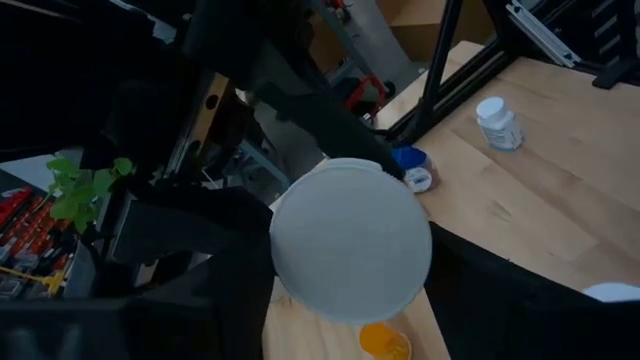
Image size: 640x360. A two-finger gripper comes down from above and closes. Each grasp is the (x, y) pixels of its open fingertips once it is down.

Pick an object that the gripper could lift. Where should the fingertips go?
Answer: [[469, 122], [525, 114]]

